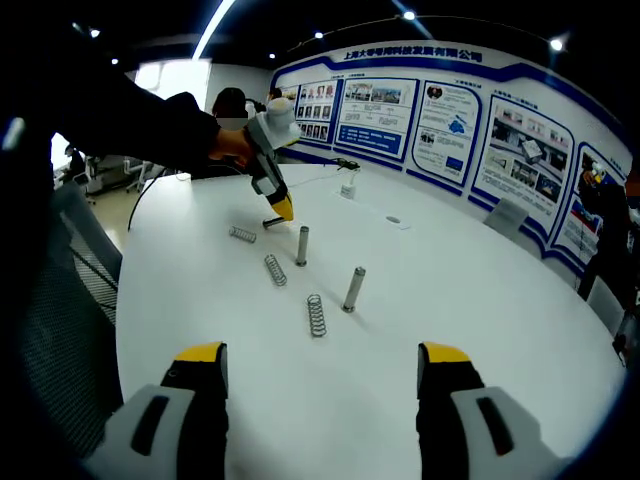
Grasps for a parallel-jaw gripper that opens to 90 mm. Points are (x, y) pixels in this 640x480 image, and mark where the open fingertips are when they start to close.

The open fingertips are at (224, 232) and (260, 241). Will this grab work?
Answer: Yes

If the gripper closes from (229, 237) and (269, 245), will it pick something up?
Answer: No

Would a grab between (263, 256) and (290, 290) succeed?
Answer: Yes

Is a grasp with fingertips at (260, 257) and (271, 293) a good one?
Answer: No

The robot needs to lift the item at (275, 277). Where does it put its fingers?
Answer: [[262, 274], [286, 269]]

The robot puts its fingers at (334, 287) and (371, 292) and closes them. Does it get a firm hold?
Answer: Yes

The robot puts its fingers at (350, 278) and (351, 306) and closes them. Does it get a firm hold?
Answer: Yes

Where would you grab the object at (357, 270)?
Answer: [[340, 289], [365, 293]]

